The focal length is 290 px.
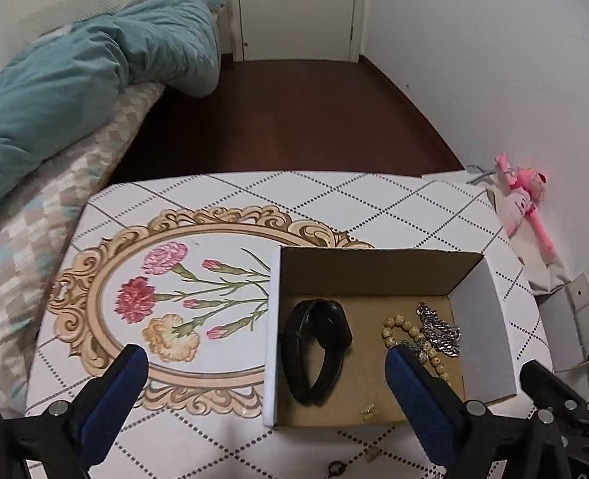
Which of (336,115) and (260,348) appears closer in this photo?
(260,348)

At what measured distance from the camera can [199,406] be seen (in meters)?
0.19

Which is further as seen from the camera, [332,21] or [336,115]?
[332,21]

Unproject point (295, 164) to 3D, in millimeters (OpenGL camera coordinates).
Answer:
(6, 281, -1059)

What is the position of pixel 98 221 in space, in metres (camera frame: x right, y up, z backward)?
(-0.234, 0.026, -0.292)

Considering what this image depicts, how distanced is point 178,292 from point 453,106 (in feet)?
4.10

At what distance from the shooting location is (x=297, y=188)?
1.096 feet

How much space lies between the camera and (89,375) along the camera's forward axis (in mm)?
187

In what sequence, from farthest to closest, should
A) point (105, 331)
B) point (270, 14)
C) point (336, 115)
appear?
point (270, 14), point (336, 115), point (105, 331)

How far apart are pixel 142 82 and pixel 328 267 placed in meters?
0.68

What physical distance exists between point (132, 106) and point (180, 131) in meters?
0.72

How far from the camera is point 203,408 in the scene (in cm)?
18.6

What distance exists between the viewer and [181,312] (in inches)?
9.20

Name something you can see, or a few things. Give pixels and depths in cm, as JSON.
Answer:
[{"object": "black wristband", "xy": [317, 350], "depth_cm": 22.0}, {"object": "small gold earring", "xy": [367, 412], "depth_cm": 19.1}, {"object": "cardboard box", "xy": [376, 272], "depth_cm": 22.1}]

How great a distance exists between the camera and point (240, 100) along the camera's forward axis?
54.33 inches

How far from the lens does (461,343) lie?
22.0 centimetres

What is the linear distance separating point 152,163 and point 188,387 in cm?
106.6

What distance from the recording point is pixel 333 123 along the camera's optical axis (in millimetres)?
1262
